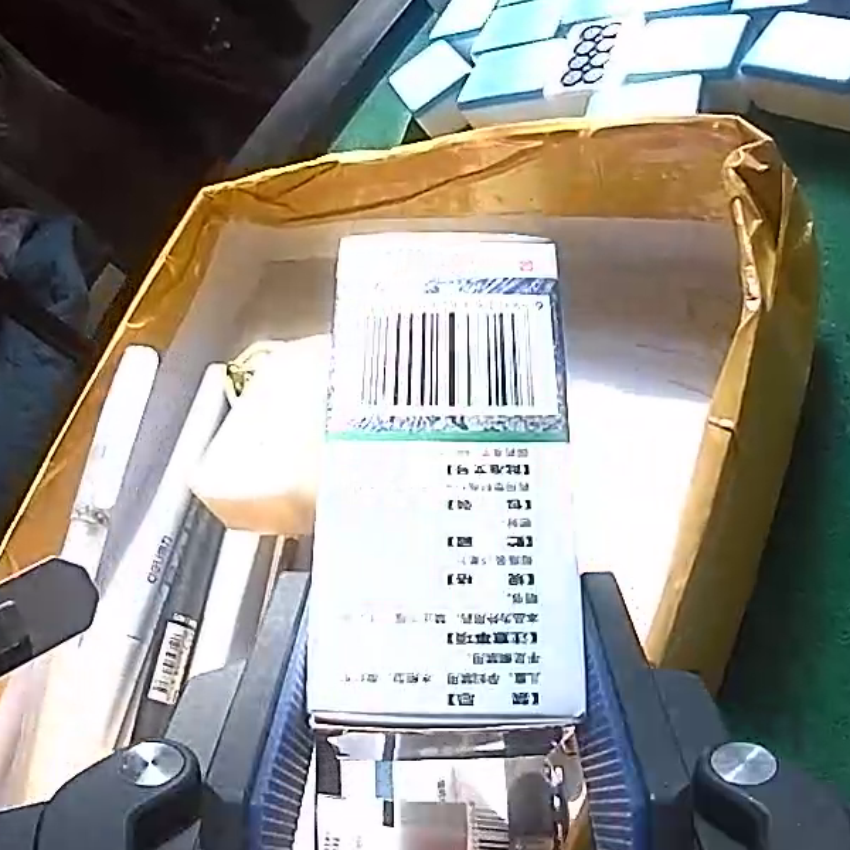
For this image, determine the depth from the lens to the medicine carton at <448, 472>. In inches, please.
4.6 in.

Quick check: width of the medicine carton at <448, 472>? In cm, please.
3.4 cm or so.

